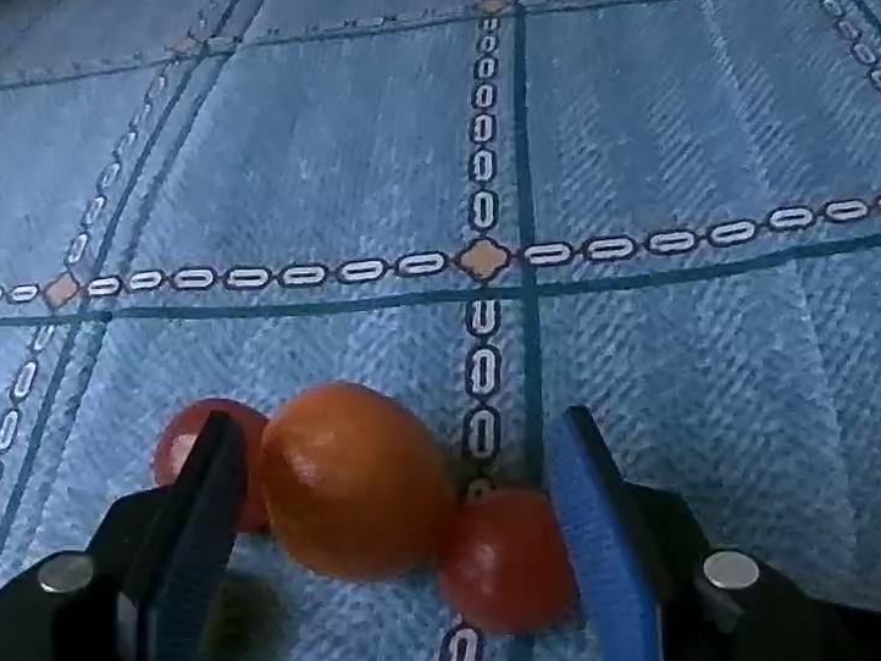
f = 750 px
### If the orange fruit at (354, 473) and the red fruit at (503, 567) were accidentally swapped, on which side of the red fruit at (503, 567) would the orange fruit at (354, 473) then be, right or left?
Right

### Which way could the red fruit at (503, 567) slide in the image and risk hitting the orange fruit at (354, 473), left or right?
Left

